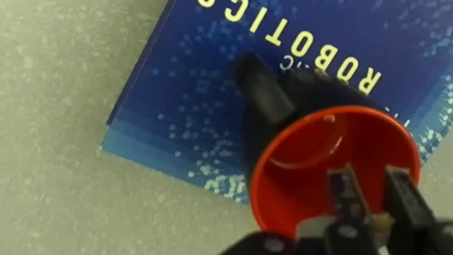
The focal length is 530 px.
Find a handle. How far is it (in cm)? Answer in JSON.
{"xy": [254, 77], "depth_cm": 25.6}
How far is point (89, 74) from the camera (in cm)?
33.3
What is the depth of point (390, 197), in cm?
15.9
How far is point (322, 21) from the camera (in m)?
0.311
